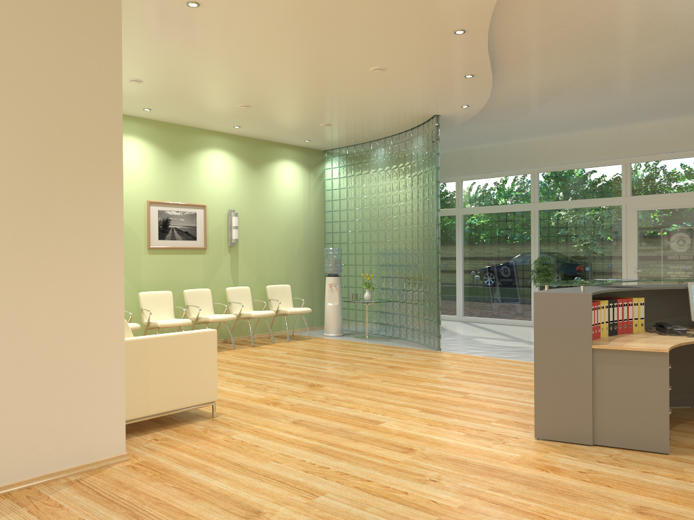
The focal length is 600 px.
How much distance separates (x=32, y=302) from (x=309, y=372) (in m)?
3.87

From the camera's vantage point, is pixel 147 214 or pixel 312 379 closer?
pixel 312 379

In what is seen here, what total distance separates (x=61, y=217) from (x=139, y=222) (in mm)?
4976

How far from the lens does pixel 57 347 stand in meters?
3.67

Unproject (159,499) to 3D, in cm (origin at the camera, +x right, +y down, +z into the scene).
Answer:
(-104, 133, 335)

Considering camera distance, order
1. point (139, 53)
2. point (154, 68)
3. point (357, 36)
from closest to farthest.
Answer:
point (357, 36) → point (139, 53) → point (154, 68)

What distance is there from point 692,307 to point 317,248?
23.4ft

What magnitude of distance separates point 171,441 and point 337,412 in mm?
1434

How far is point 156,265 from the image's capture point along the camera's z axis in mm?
8705

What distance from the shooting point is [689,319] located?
207 inches

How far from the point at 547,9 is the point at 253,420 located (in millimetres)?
4343

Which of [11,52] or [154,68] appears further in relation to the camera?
[154,68]

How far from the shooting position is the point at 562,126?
33.0ft

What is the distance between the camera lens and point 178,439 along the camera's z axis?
4461mm

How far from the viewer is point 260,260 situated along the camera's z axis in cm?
1015

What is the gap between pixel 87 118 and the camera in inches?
150

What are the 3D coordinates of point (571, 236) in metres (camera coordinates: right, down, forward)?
(4.06, -0.42, 10.87)

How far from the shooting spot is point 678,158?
970cm

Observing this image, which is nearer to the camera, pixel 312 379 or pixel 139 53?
pixel 139 53

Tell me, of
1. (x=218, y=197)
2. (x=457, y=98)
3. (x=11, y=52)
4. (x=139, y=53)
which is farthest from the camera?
(x=218, y=197)

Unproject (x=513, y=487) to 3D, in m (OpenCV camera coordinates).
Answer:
(0.96, 1.32, 3.47)

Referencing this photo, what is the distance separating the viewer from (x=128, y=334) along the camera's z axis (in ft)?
15.1

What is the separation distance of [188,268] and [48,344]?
217 inches
